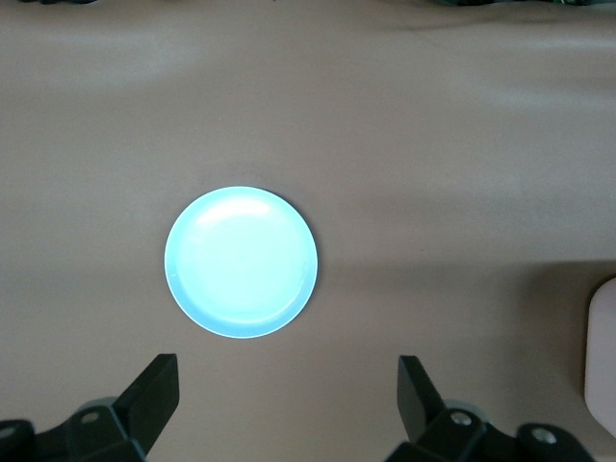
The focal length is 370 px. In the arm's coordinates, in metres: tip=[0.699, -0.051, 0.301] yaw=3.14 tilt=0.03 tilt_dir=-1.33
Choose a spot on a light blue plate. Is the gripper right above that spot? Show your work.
Light blue plate: at (241, 252)
Where the gripper would land: (305, 273)
Error right in the image ≈ -0.078 m
Error up in the image ≈ 0.026 m
Image right, in the arm's axes = (cos(yaw), sin(yaw)) = (cos(3.14), sin(3.14)) = (-1.000, 0.002)
Image up, in the arm's axes = (-sin(yaw), cos(yaw)) = (-0.002, -1.000)
Move = error right * image right + error up * image up = -0.078 * (-1.000, 0.002) + 0.026 * (-0.002, -1.000) = (0.078, -0.026) m
Goal = tip + move = (0.699, -0.051) + (0.078, -0.026) = (0.777, -0.077) m
Distance to move = sqrt(0.078^2 + (-0.026)^2) = 0.082 m
Lined up (within 0.02 m)? 0.082 >= 0.02, so no
